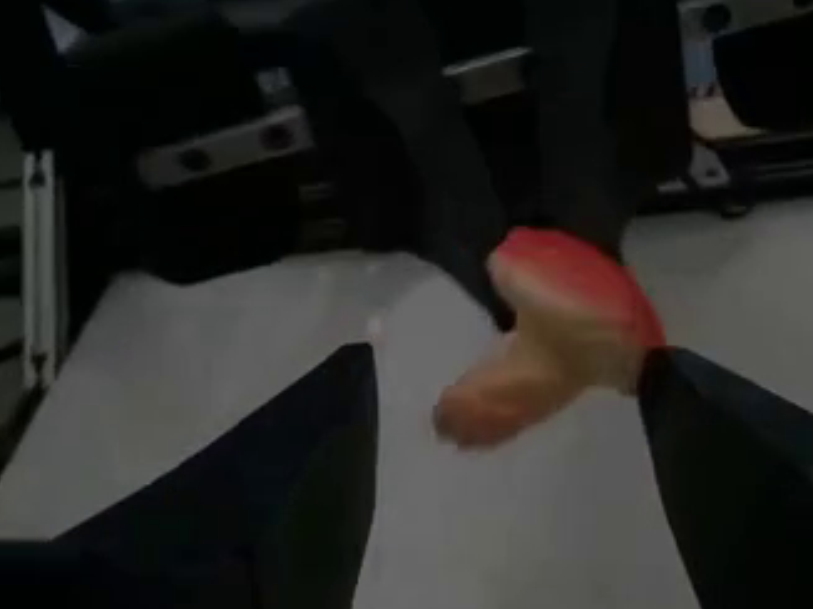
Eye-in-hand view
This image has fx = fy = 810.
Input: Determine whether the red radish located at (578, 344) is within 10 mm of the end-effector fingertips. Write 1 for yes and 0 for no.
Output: 0
